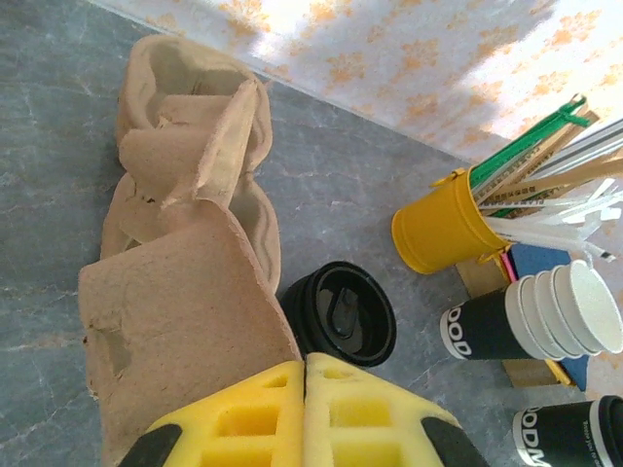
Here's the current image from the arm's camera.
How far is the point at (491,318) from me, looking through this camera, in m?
0.402 meters
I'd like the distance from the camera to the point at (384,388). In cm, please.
7.2 centimeters
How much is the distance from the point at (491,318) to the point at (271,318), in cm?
36.3 centimeters
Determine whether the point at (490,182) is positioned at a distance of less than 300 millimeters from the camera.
no
